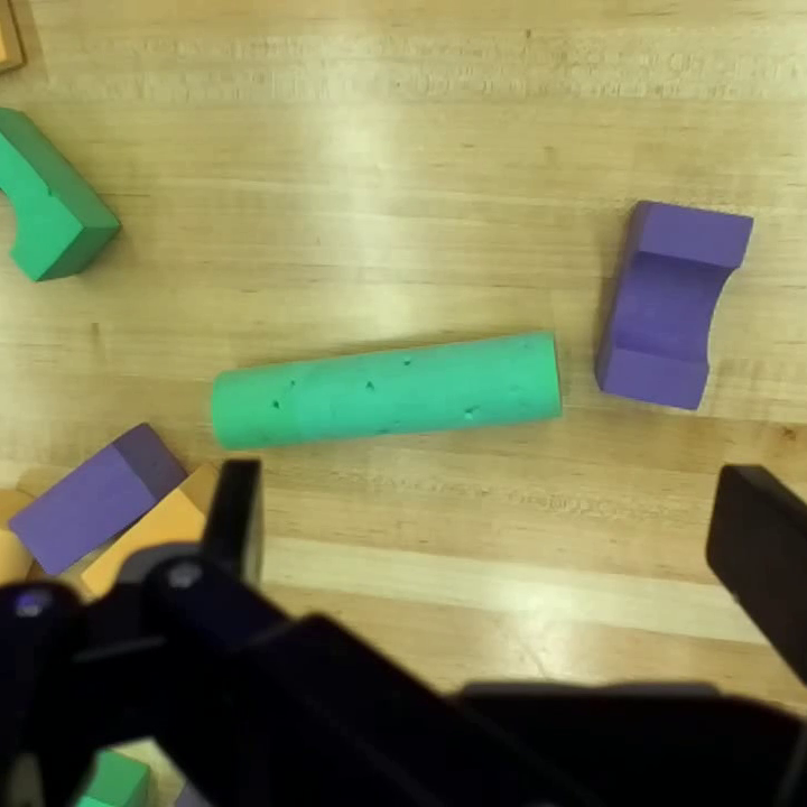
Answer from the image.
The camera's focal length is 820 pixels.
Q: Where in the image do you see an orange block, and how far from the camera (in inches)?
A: (159, 531), 15 inches
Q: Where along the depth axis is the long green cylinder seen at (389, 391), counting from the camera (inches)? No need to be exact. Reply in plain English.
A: Maybe 14 inches.
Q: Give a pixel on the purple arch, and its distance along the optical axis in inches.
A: (675, 304), 13 inches
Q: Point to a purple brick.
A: (98, 498)
